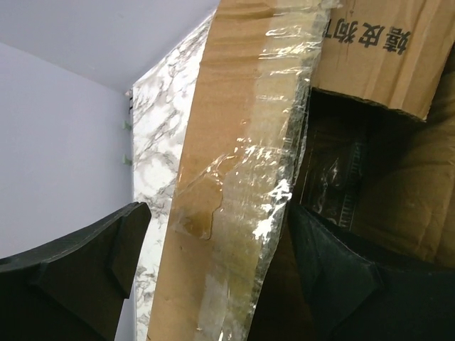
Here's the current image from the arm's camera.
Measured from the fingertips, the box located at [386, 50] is 12 centimeters away.
